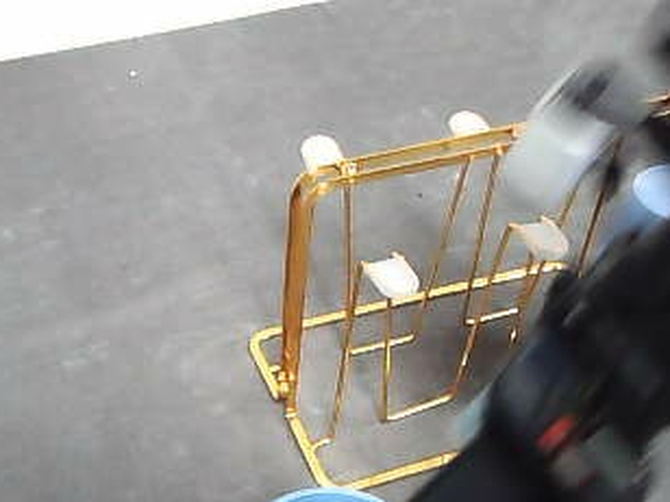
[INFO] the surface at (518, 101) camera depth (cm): 84.5
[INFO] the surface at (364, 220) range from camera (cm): 71.5
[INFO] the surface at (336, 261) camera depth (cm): 67.8
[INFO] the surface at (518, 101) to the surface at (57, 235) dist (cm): 39.7
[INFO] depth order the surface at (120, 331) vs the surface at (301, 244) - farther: surface at (120, 331)
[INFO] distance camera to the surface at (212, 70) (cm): 84.6
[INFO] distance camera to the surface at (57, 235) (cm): 67.2
